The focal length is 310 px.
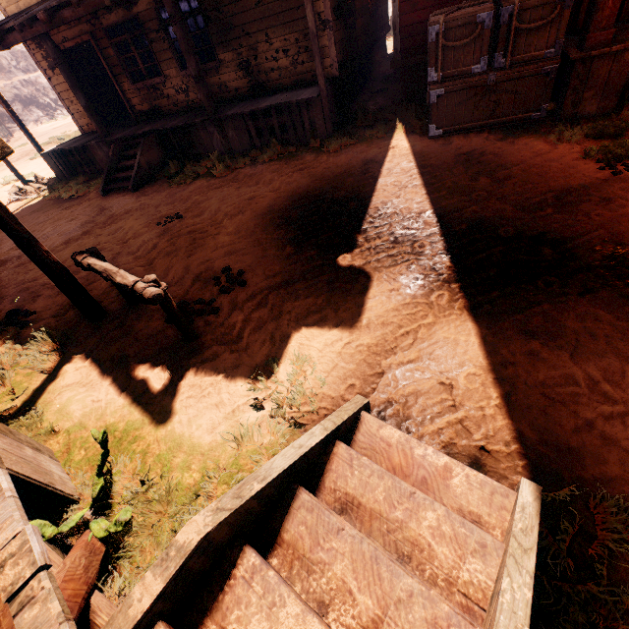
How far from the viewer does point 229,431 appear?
246 cm

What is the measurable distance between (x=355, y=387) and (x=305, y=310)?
3.89 ft

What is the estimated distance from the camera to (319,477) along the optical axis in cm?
197

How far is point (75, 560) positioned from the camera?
176cm

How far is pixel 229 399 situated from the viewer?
115 inches

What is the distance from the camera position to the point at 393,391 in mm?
2625

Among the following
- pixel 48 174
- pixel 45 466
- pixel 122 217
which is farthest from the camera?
pixel 48 174

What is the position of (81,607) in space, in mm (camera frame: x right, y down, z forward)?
(-1124, 1413, 1515)

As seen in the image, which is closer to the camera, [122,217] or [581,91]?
[581,91]

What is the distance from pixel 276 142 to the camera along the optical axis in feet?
25.4

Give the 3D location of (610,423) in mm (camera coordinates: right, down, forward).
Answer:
(1982, 726, 2104)

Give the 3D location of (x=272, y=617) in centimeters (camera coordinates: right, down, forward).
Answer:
(-17, 125, 129)

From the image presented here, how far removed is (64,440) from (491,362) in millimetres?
3966

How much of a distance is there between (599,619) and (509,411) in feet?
3.61

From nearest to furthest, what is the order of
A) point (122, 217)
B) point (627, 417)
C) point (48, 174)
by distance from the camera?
1. point (627, 417)
2. point (122, 217)
3. point (48, 174)

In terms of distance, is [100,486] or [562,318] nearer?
[100,486]

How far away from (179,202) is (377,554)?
7.43m

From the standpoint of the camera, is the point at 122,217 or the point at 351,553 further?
the point at 122,217

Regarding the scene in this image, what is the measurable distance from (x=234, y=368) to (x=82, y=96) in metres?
10.5

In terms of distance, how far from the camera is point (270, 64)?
28.1 ft

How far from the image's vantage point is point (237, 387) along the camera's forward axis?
3.00m

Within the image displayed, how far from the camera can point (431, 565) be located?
156 centimetres

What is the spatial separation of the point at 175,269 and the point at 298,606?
458 cm
